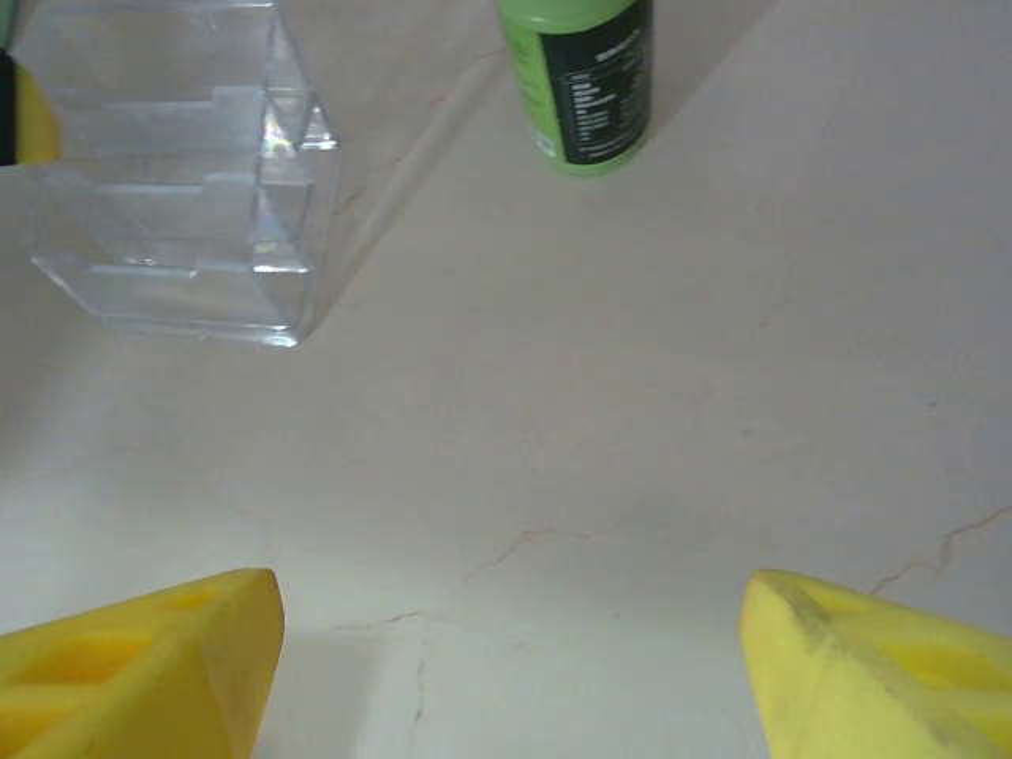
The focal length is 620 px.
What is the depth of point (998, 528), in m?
0.200
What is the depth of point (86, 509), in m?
0.273
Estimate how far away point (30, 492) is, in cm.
28.1
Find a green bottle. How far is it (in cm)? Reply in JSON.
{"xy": [582, 79], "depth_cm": 19.8}
